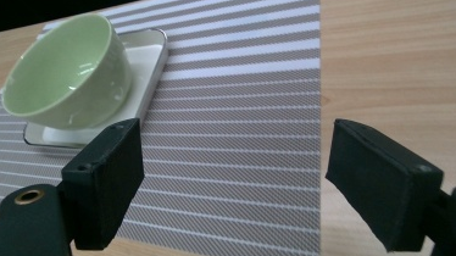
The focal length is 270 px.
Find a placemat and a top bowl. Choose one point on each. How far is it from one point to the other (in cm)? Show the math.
Placemat: pixel (226, 204), depth: about 18.8 cm
Top bowl: pixel (62, 84), depth: about 30.2 cm
Difference in the image plane: about 20.7 cm
Depth difference = 30.2 - 18.8 = 11.4 cm
Total distance = sqrt(difference in the image plane^2 + depth difference^2) = sqrt(20.7^2 + 11.4^2) = 23.6 cm
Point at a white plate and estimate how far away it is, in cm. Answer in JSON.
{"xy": [145, 42], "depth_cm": 31.5}
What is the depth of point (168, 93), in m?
0.266
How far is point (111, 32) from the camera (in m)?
0.230
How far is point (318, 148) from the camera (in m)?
0.185
